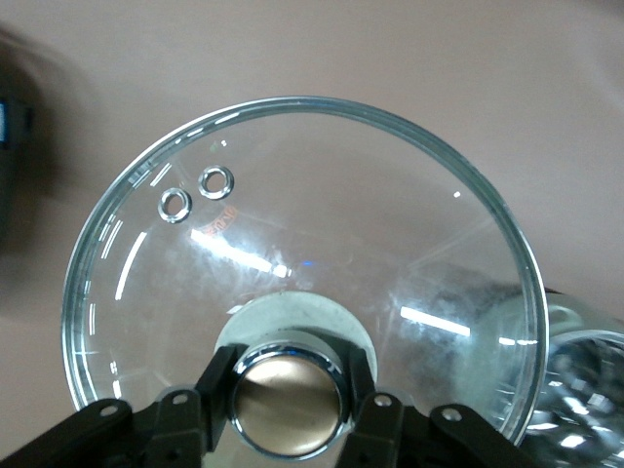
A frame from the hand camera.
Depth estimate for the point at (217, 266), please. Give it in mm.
226
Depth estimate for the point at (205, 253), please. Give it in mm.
225
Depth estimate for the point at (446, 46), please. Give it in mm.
497
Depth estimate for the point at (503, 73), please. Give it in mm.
504
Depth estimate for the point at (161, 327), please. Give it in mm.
227
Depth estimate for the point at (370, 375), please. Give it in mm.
136
